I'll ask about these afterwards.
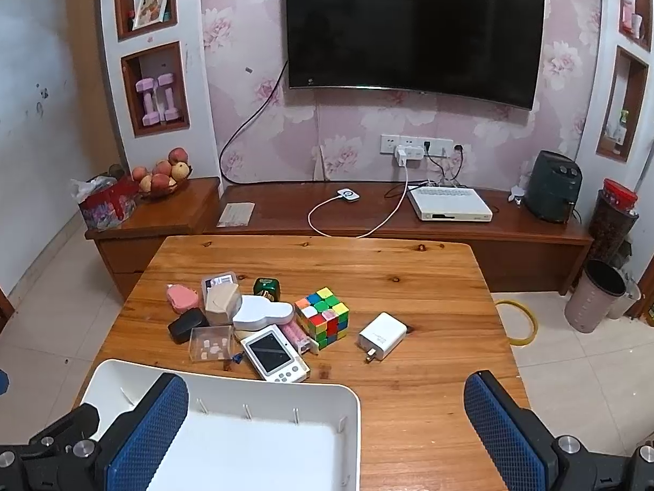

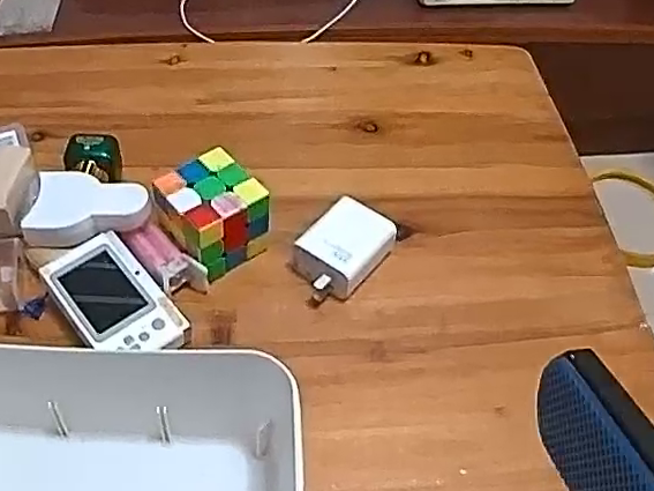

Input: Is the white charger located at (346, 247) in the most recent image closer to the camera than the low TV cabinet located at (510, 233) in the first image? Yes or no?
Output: yes
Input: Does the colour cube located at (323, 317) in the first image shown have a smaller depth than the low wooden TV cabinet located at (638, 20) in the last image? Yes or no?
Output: yes
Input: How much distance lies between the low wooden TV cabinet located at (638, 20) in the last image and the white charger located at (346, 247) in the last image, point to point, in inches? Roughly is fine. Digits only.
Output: 43
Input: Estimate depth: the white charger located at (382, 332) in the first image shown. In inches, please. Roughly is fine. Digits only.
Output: 18
